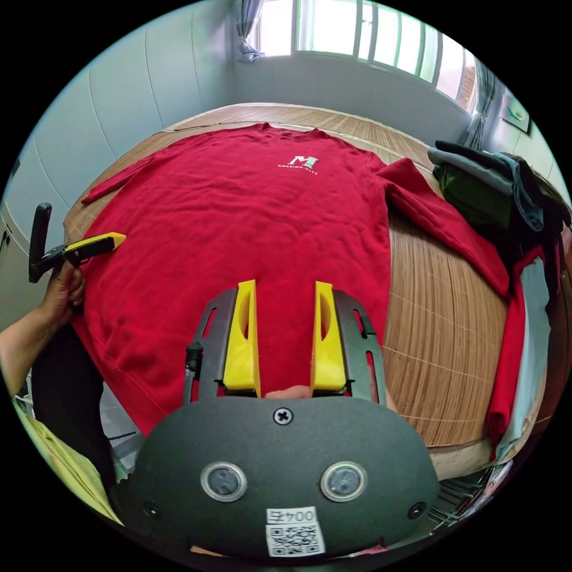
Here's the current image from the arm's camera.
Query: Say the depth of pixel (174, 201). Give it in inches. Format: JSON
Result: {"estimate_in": 8.4}
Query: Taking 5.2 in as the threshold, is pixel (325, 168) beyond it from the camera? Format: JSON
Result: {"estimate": true}
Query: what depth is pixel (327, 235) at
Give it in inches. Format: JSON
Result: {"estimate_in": 7.4}
